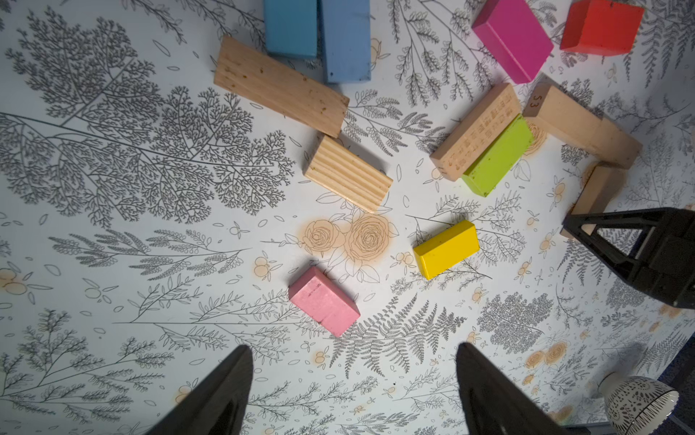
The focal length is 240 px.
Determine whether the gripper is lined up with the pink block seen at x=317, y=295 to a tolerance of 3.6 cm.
No.
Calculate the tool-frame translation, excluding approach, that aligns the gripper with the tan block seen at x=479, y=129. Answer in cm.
To line the gripper up with the tan block seen at x=479, y=129 in its own frame, it should move 9.9 cm to the right and 5.9 cm up.
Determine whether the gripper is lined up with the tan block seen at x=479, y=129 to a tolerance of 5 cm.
No.
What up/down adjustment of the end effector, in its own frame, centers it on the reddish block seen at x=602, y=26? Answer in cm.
You'd move 12.6 cm up.
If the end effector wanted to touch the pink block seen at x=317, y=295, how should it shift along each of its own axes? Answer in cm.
Go 2.7 cm to the left, 5.3 cm down and 8.5 cm forward.
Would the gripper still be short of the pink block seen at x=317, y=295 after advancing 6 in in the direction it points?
No.
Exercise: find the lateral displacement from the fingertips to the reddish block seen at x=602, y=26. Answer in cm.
From here, 19.3 cm to the right.
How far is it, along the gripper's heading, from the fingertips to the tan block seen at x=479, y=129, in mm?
134 mm forward.
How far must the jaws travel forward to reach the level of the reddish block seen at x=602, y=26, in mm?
Approximately 166 mm.
